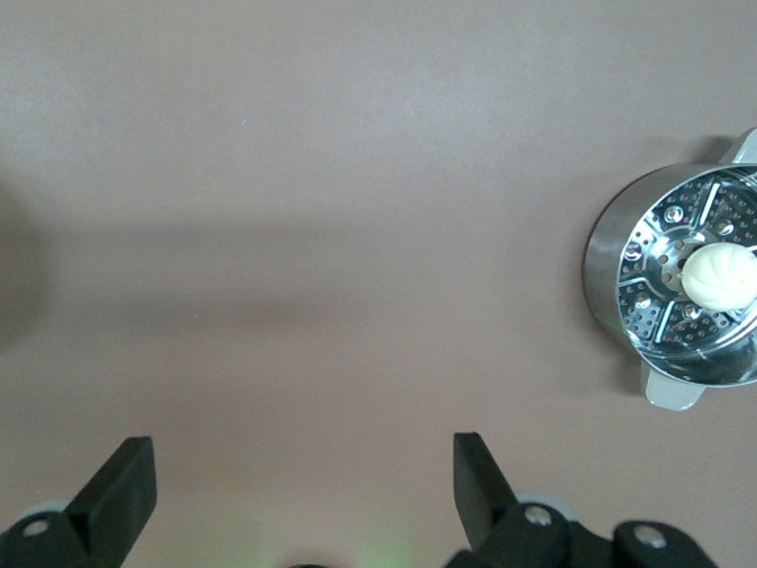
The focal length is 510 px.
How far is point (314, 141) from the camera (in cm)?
58.0
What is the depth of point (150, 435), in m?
0.660
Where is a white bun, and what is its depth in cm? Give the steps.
Pixel: (722, 272)
Endpoints: (717, 243), (717, 310)
Size in the image = 310 - 243 = 67 px
Physical size ~ 7.2 cm
Distance = focal length * physical size / size in the image = 510 * 7.2 / 67 = 54.8 cm
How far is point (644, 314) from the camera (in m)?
0.583
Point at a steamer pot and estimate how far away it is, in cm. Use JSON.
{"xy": [613, 268], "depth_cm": 53.2}
